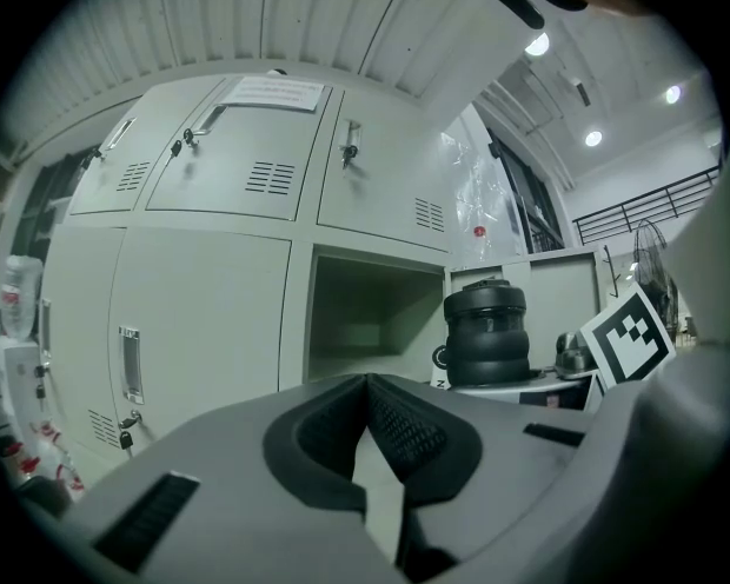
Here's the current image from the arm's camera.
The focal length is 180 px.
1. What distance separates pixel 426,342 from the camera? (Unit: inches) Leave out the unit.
17.4
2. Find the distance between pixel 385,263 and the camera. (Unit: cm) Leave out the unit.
30.3
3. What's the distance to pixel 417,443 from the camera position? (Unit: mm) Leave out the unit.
63
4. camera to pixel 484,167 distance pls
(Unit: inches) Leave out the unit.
24.2
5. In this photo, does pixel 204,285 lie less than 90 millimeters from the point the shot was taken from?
Nope
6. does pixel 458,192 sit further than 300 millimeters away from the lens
Yep
